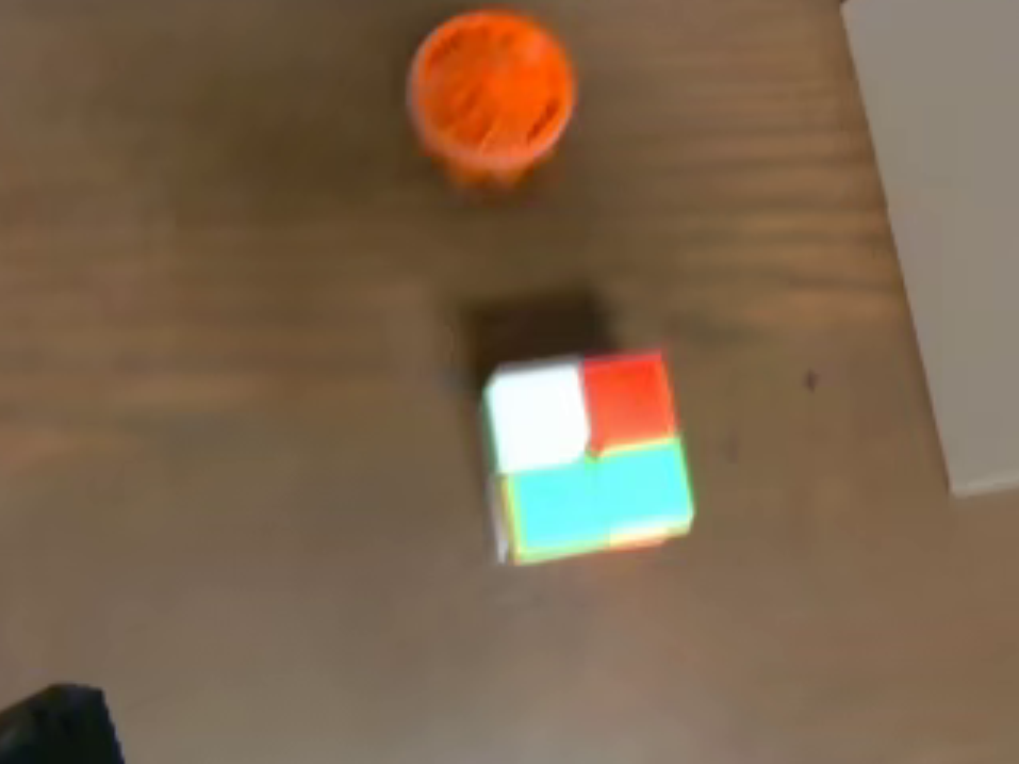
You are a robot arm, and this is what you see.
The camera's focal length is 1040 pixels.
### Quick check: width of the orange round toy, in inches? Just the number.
2.2

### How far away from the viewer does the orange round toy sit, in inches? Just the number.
13.0

